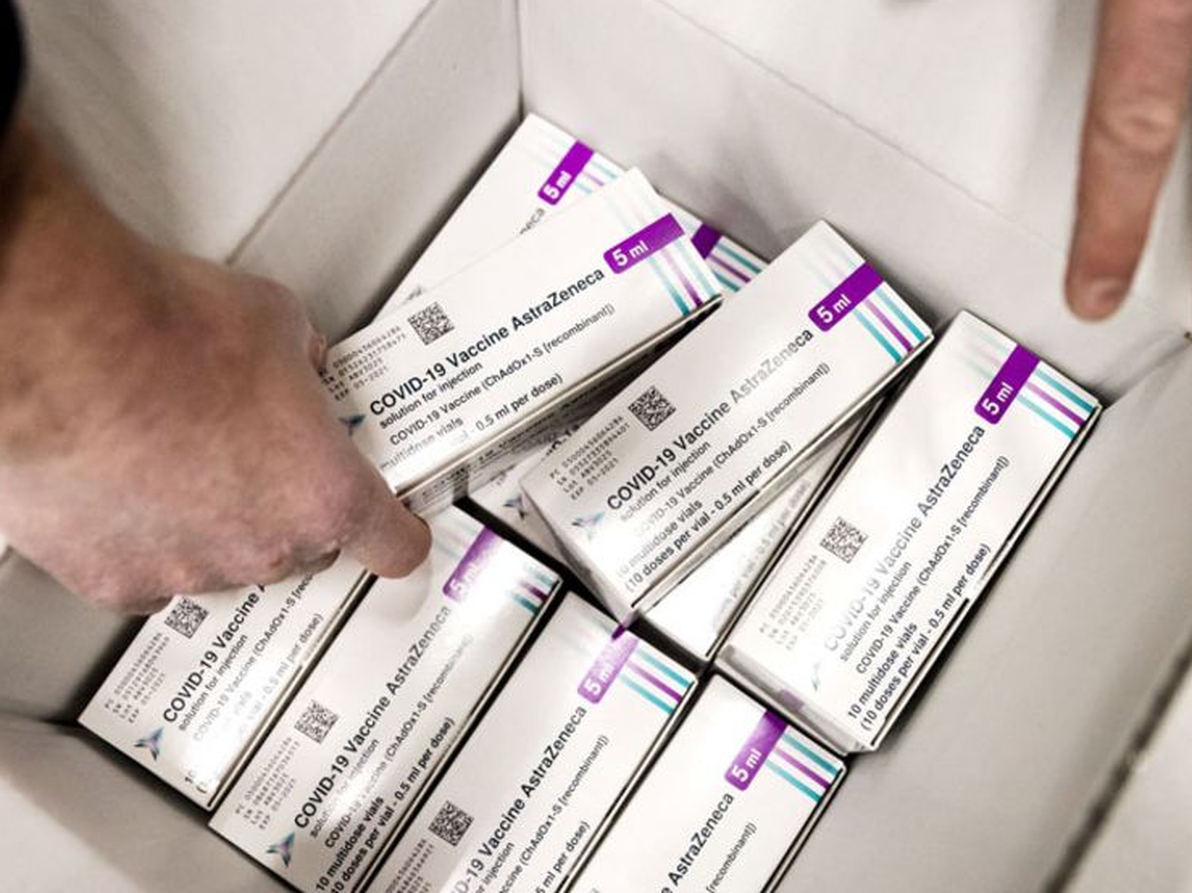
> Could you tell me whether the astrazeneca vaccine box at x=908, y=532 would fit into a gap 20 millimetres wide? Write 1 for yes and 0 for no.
0
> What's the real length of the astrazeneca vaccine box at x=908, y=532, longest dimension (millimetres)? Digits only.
125
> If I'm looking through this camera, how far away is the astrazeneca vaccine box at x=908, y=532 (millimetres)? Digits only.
390
